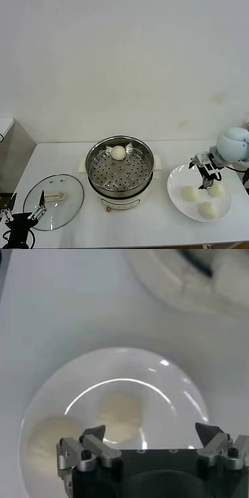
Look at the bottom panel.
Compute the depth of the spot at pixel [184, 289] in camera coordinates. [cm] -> Around 25.7 cm.
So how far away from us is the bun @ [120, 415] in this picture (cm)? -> Around 37.8 cm.
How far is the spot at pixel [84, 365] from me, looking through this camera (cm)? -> Around 35.2 cm.
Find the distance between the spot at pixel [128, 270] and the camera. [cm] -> Around 38.1 cm.
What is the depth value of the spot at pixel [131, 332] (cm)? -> Around 38.3 cm.
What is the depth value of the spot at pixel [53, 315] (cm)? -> Around 36.5 cm.
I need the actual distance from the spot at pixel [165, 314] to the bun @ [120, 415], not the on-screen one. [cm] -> Around 19.2 cm.
